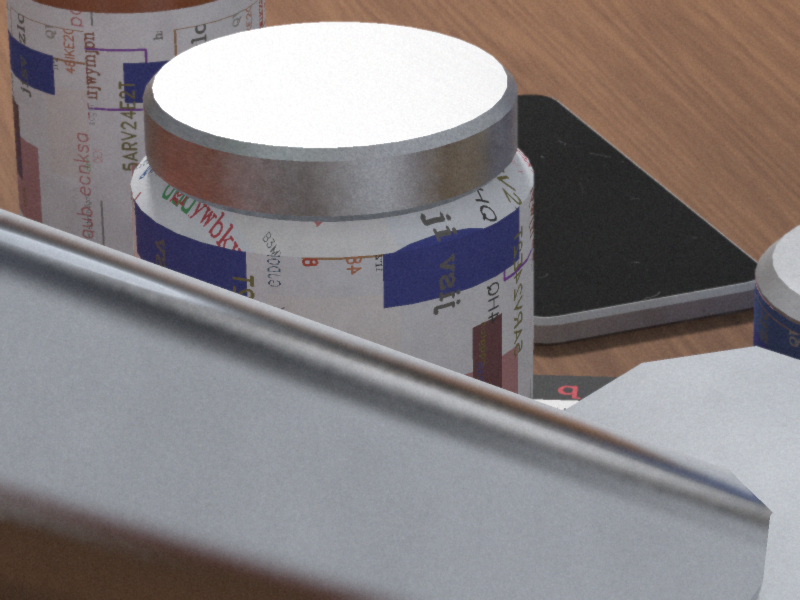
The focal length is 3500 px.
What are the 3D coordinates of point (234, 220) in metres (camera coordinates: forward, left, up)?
(0.659, 0.031, 0.015)

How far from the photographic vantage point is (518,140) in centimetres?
100.6

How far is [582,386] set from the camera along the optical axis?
794 mm

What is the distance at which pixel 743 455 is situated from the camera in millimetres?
545

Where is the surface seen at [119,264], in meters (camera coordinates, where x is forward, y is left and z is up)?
(0.488, 0.039, 0.005)

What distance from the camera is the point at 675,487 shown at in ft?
1.70

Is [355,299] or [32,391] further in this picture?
[355,299]

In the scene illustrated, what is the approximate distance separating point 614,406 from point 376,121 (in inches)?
4.37

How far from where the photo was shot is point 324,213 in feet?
2.14

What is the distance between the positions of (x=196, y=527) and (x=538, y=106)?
57.2cm

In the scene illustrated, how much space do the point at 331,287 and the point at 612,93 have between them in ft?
1.38

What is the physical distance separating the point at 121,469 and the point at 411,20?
0.67m

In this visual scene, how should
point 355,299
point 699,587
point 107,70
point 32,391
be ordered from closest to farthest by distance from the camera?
point 32,391, point 699,587, point 355,299, point 107,70

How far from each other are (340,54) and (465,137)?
0.05 metres

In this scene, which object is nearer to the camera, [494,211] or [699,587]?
[699,587]

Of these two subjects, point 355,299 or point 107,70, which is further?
point 107,70

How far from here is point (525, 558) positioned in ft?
1.62

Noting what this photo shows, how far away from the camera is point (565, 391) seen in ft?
2.60

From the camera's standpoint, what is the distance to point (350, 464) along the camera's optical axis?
0.48m

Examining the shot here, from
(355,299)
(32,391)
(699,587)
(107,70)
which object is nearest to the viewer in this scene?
(32,391)

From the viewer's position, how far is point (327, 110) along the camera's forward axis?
66.6 cm

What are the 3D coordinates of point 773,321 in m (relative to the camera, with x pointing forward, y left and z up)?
(0.844, -0.090, -0.005)

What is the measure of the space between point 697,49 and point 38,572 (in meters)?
0.66
